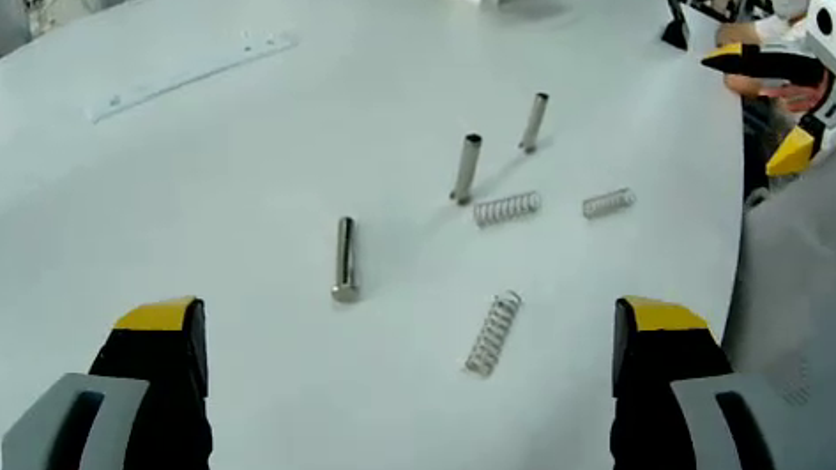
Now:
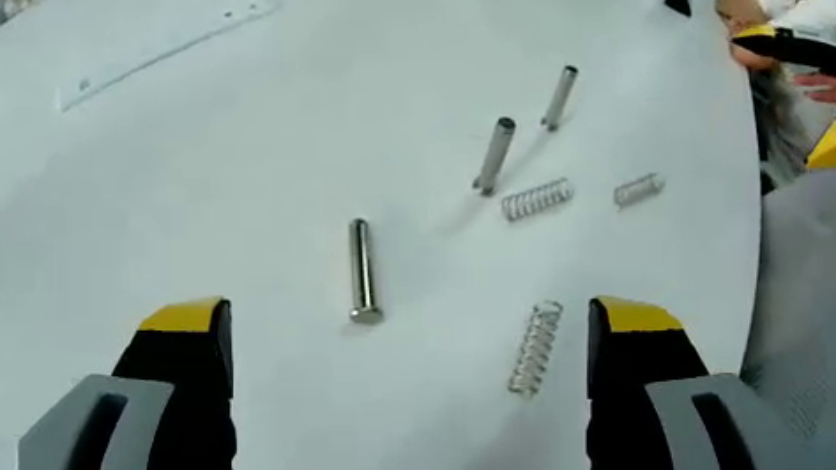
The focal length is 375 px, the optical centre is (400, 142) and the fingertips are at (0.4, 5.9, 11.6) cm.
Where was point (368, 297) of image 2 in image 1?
[349, 281]
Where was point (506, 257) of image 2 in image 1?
[475, 257]
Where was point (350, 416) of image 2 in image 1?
[326, 382]
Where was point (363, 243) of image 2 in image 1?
[349, 237]
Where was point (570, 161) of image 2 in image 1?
[542, 178]
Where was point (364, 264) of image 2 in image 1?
[349, 255]
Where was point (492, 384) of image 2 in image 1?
[453, 363]
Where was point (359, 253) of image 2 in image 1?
[346, 245]
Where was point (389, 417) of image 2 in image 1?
[360, 386]
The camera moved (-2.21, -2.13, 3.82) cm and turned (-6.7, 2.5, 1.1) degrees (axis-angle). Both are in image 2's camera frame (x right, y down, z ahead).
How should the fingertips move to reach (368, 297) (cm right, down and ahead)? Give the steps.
Same point in image 1: (349, 281)
Lens distortion: small
With the camera's turn undone = (349, 281) rotated by (6.7, -2.5, -1.1) degrees = (337, 235)
Shift in y = 235 - 297 = -62 px
Pixels from centre = 235 - 142 = 93 px
Depth = (focal length * move down - pixels from centre * move ahead) / shift = (375 * (-2.13) - 93 * 3.82) / (-62) = (-798.75 - 355.26) / (-62) = -1154.01 / (-62) = 18.6 cm
Right of the camera: about -1.7 cm
Down from the camera: about 8.2 cm
Offset = (right, down, depth) - fingertips = (-1.7, 8.2, 18.6) - (0.4, 5.9, 11.6) = (-2.1, 2.3, 7.0) cm
If I closed now, would that point be between the fingertips? no
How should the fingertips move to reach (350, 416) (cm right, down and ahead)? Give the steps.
Same point in image 1: (326, 382)
Lens distortion: too large to triangulate
Depth by eye: about 13.8 cm
Right of the camera: about -2.3 cm
Down from the camera: about 12.6 cm
Offset = (right, down, depth) - fingertips = (-2.3, 12.6, 13.8) - (0.4, 5.9, 11.6) = (-2.7, 6.7, 2.2) cm
If I closed now, would that point be between the fingertips? no
